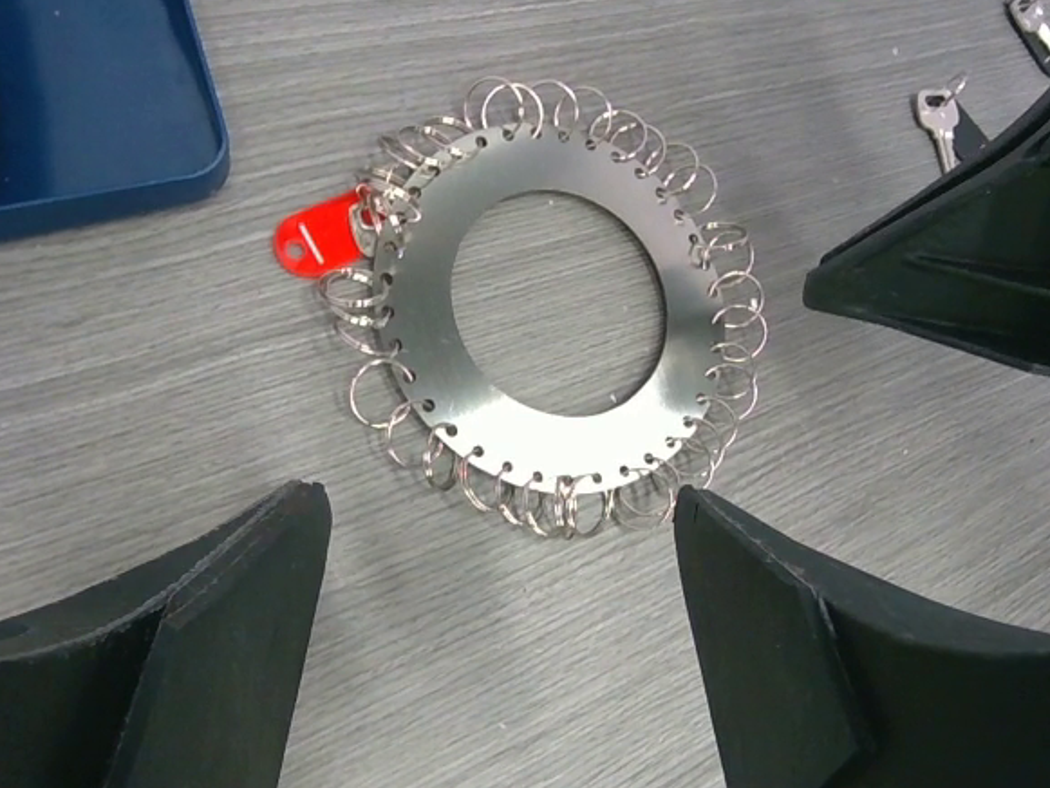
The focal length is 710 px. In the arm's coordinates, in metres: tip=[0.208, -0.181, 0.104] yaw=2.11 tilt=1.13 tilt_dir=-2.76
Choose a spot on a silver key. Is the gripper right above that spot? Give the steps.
Silver key: pixel (1034, 20)
Spot straight below the gripper: (413, 530)
Error right in the image ~ 0.330 m
Error up in the image ~ 0.281 m
Image right, in the arm's axes = (cos(yaw), sin(yaw)) = (cos(2.11), sin(2.11)) = (-0.513, 0.858)
Image up, in the arm's axes = (-sin(yaw), cos(yaw)) = (-0.858, -0.513)
Move = error right * image right + error up * image up = 0.330 * (-0.513, 0.858) + 0.281 * (-0.858, -0.513) = (-0.410, 0.139) m
New position = tip + move = (0.208, -0.181) + (-0.410, 0.139) = (-0.202, -0.042) m
Distance to move = sqrt((-0.410)**2 + 0.139**2) = 0.433 m
Lined up (within 0.02 m)? 0.433 >= 0.02, so no
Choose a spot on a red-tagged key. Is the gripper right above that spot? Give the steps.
Red-tagged key: pixel (317, 243)
Spot straight below the gripper: (413, 530)
Error right in the image ~ -0.036 m
Error up in the image ~ 0.092 m
Image right, in the arm's axes = (cos(yaw), sin(yaw)) = (cos(2.11), sin(2.11)) = (-0.513, 0.858)
Image up, in the arm's axes = (-sin(yaw), cos(yaw)) = (-0.858, -0.513)
Move = error right * image right + error up * image up = -0.036 * (-0.513, 0.858) + 0.092 * (-0.858, -0.513) = (-0.060, -0.078) m
New position = tip + move = (0.208, -0.181) + (-0.060, -0.078) = (0.148, -0.259) m
Distance to move = sqrt((-0.060)**2 + (-0.078)**2) = 0.098 m
Lined up (within 0.02 m)? 0.098 >= 0.02, so no
